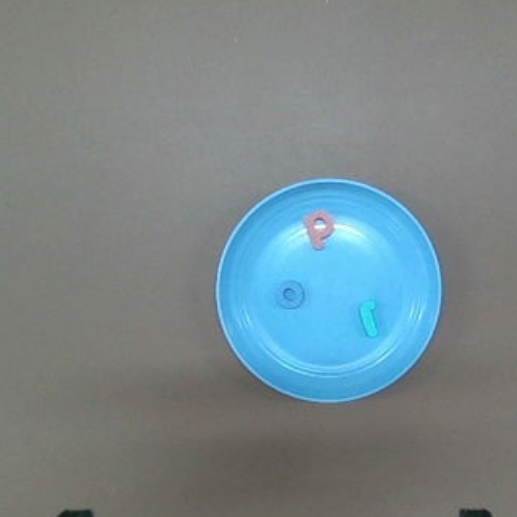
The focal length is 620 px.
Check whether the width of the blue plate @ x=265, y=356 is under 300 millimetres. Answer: yes
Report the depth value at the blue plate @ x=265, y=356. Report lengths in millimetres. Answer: 551 millimetres
